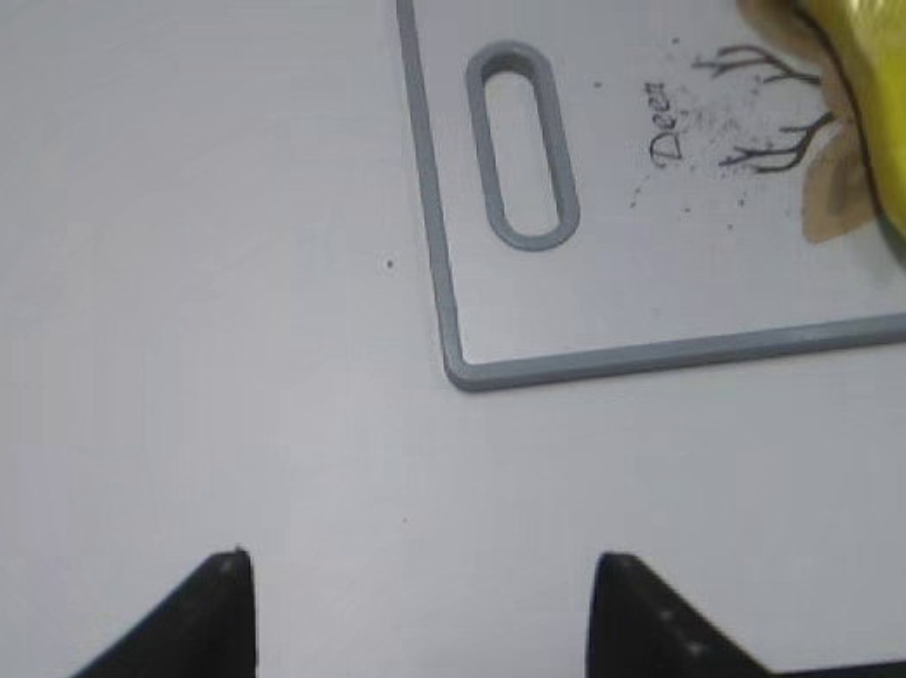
Would a move to the left bring the gripper in line with the banana? Return a boolean.
False

After a 0.16 meters push forward along its pointing axis, is the end effector still shy of the banana? Return a boolean.
True

up or down in the picture so the gripper points at the banana
Up

